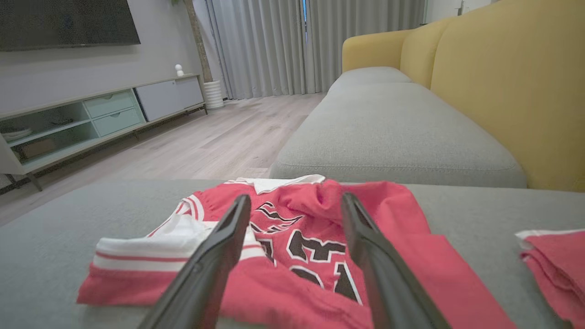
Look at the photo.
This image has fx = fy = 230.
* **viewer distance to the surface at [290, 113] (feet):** 8.1
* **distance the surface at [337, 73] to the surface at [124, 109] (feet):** 8.8
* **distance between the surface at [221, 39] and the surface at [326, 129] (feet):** 12.1
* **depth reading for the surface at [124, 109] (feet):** 6.2
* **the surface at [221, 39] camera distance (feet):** 11.3
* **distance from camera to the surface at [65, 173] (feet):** 5.4
